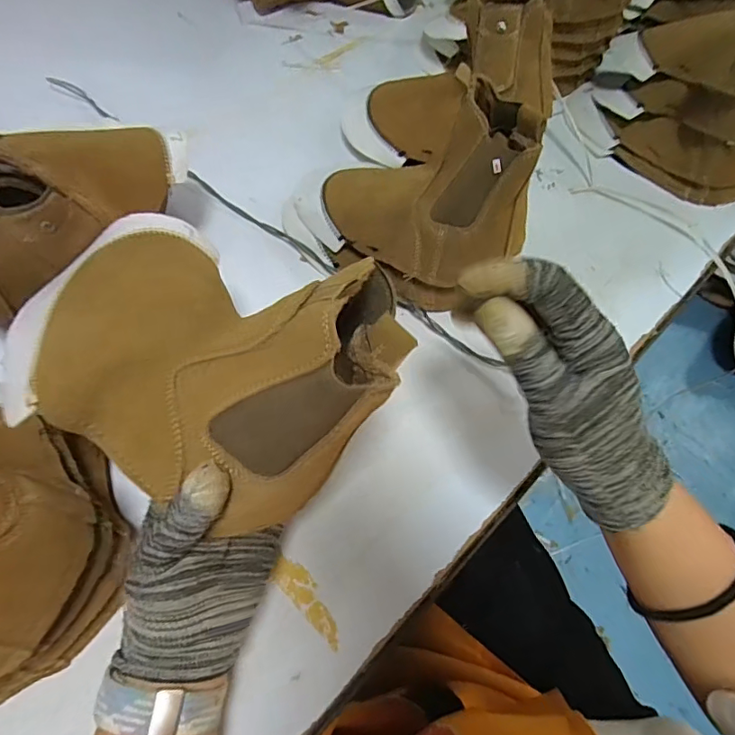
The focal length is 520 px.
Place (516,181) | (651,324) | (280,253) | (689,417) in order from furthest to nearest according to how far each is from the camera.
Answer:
(689,417) → (280,253) → (651,324) → (516,181)

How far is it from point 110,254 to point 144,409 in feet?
0.430

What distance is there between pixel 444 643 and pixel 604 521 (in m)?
0.309

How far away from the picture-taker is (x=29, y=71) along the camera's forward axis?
78.1cm

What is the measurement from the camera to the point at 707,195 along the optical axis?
577 mm

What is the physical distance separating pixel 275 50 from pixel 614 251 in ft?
1.924

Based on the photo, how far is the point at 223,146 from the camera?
649 mm

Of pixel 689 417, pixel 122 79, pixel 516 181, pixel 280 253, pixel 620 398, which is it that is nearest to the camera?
pixel 620 398

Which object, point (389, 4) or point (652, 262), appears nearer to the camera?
point (652, 262)

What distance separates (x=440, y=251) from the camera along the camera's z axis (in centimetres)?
45.2

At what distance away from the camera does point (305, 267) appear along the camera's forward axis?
0.537 meters

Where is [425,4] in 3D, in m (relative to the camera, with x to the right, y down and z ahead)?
(0.094, -0.588, 0.844)

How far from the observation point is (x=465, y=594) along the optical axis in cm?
54.4

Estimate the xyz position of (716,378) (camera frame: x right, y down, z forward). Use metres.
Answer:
(0.926, 0.030, 1.380)

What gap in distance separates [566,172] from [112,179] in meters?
0.489

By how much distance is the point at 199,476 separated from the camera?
0.257m

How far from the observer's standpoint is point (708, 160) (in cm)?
56.0

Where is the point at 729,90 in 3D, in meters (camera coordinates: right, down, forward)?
(0.353, -0.271, 0.508)

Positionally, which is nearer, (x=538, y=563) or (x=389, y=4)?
(x=538, y=563)

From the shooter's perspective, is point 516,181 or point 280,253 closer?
point 516,181

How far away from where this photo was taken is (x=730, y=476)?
3.995 feet

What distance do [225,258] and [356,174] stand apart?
0.164m

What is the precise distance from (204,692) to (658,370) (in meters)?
1.459
